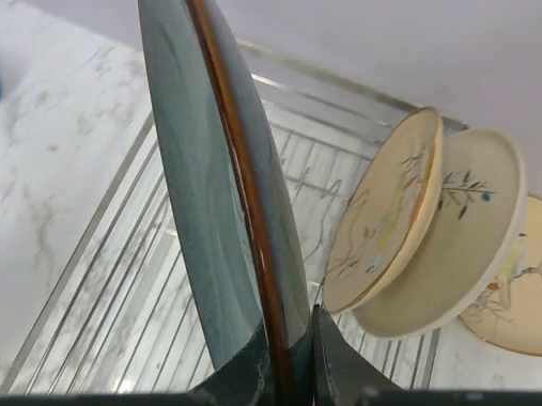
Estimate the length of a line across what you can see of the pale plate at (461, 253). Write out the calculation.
Actual span ≈ 17.5 cm
Edge pixels: (402, 334), (507, 140)
Apparent span = sqrt((507 - 402)^2 + (334 - 140)^2) = 221 px
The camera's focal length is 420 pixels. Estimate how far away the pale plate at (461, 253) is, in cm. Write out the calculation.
Distance = focal length * actual span / apparent span = 420 * 17.5 / 221 = 33.3 cm
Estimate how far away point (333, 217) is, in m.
0.498
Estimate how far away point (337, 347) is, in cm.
10.3
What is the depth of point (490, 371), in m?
0.463
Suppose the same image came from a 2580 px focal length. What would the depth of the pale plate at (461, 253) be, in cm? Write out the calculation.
Distance = focal length * actual span / apparent span = 2580 * 17.5 / 221 = 204.3 cm
